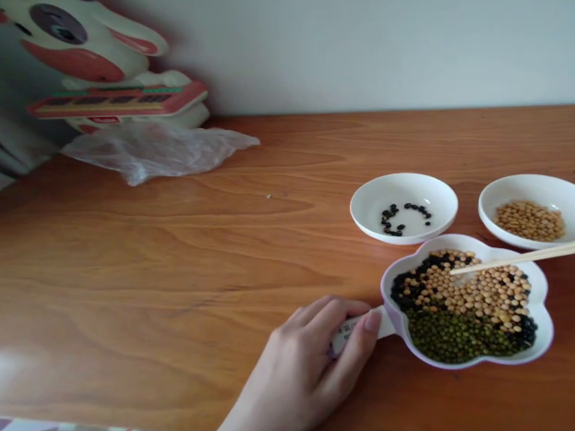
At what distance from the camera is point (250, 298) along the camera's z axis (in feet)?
1.11

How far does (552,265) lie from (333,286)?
9.11 inches

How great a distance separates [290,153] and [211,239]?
8.47 inches

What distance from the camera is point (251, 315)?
1.069ft

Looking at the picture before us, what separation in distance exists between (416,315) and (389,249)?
0.342ft

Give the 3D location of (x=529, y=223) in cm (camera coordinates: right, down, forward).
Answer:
(25.9, 1.6, 25.4)

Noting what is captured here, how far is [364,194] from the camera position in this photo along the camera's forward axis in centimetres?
32.1

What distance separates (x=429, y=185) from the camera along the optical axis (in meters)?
0.29

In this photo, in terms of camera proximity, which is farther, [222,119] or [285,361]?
[222,119]

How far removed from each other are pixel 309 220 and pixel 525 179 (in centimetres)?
26.9

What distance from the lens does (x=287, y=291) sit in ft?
1.08

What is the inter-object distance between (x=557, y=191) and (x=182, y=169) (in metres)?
0.54

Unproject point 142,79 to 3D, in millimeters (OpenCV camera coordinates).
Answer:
(-245, -325, 606)

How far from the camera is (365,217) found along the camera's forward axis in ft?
1.08

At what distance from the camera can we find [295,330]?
0.24m

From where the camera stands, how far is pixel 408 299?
25.9 centimetres

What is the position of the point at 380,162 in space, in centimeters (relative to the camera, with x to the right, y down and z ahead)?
(13.7, -10.7, 42.0)

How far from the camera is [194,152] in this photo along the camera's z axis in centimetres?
53.4

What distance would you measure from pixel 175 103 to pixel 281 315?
0.48 metres
